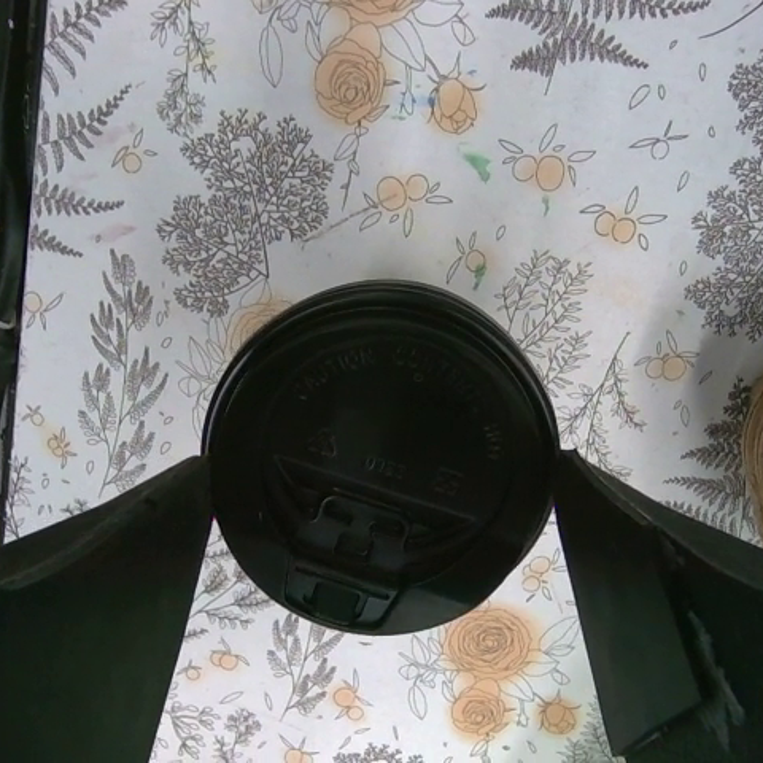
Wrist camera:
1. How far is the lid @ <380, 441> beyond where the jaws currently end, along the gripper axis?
0.7 centimetres
